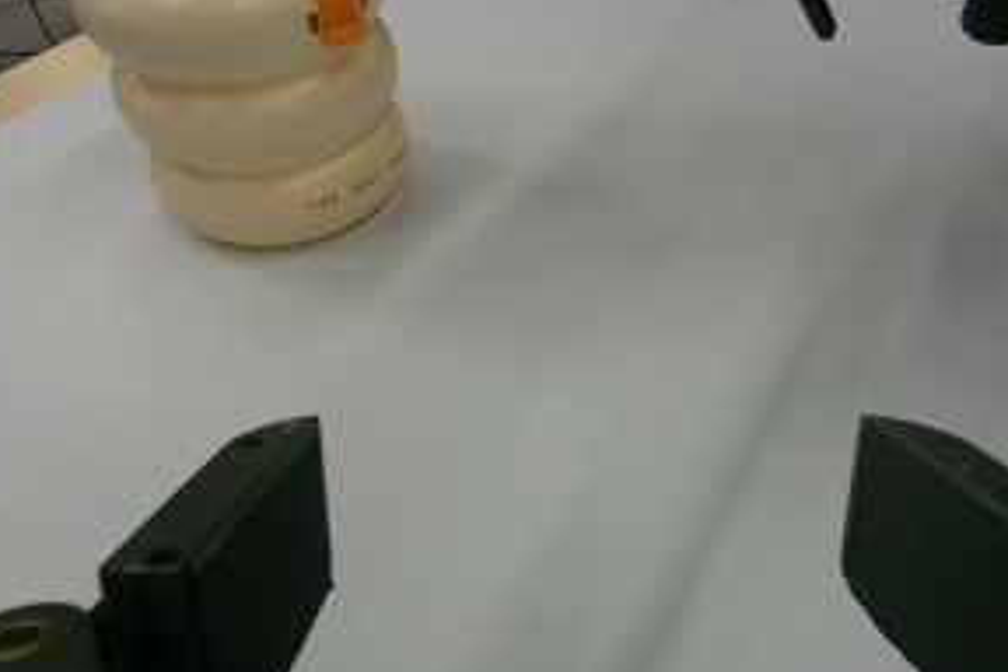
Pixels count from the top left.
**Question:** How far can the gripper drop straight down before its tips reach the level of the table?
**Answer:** The drop is 9.5 centimeters.

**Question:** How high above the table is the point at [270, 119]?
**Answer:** Its height is 5.7 centimeters.

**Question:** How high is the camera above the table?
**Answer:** The camera is at 18.6 centimeters.

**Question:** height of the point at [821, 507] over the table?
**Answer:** It's 0.0 centimeters up.

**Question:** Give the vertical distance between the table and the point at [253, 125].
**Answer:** Its height is 5.5 centimeters.

